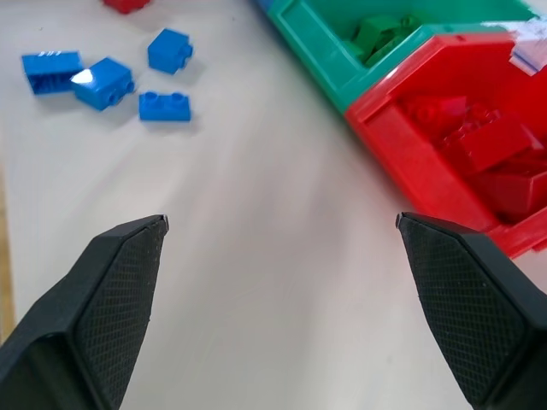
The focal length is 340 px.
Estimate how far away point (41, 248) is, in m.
0.155
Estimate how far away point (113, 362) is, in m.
0.066
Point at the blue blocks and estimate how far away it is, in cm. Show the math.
Pixel: (166, 107)
Edges: (138, 106), (189, 107)
Apparent size = sqrt((189 - 138)^2 + (107 - 106)^2) = 51 px
Actual size ≈ 3.1 cm
Distance = focal length * actual size / apparent size = 340 * 3.1 / 51 = 20.7 cm
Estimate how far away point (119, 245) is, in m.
0.073
